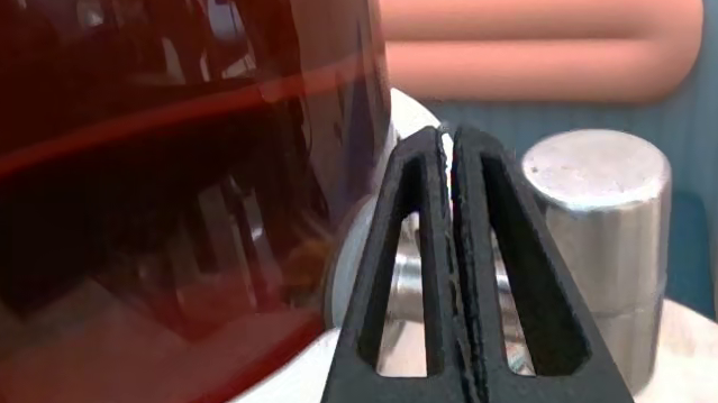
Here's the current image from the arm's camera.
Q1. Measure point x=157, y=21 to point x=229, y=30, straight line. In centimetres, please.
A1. roughly 1.3 cm

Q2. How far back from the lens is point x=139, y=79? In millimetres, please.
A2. roughly 124 mm

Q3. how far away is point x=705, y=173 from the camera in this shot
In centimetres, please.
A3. roughly 107.0 cm

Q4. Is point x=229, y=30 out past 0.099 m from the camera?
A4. yes

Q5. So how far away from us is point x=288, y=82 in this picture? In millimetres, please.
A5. roughly 141 mm

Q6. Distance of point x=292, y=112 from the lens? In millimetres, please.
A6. roughly 143 mm

